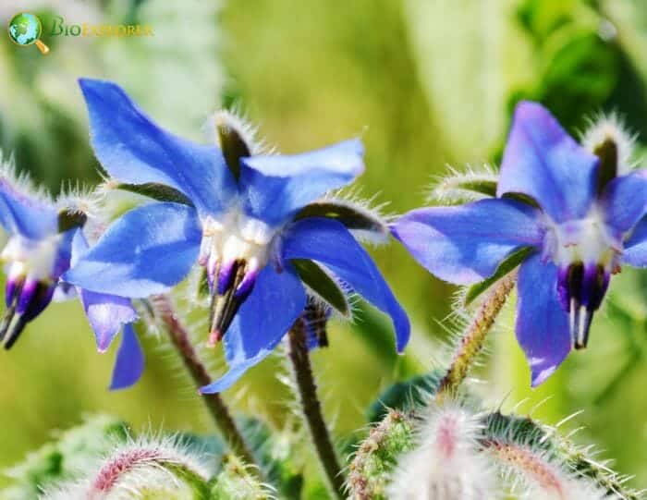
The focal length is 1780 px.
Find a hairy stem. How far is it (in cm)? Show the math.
Pixel: (314, 408)
Edges: (294, 323), (338, 497)
Size in the image = √((338 - 294)² + (497 - 323)²) = 179 px
Physical size ≈ 1.4 cm
Depth = focal length · physical size / size in the image = 1780 · 1.4 / 179 = 13.9 cm
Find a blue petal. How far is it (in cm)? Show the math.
Pixel: (153, 151)
Edges: (79, 82), (229, 201)
Size in the image = √((229 - 79)² + (201 - 82)²) = 191 px
Physical size ≈ 1.4 cm
Depth = focal length · physical size / size in the image = 1780 · 1.4 / 191 = 13.0 cm
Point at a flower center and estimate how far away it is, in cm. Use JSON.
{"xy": [581, 268], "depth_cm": 12.7}
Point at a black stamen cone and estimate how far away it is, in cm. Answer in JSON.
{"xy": [225, 304], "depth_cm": 12.6}
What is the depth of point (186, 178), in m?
0.130
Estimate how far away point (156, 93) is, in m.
0.209
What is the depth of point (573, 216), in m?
0.128
